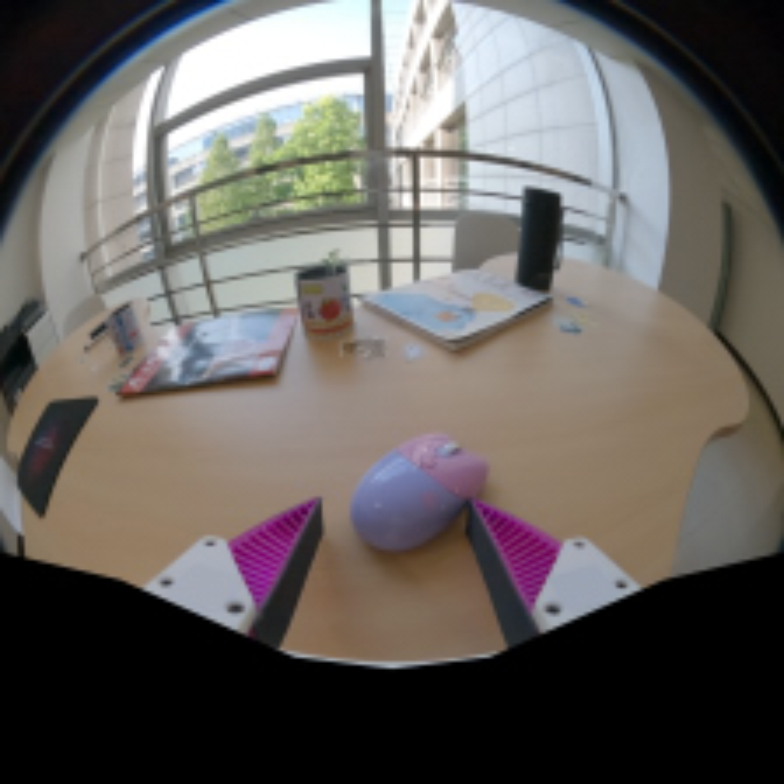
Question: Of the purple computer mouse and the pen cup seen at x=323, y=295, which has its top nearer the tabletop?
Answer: the purple computer mouse

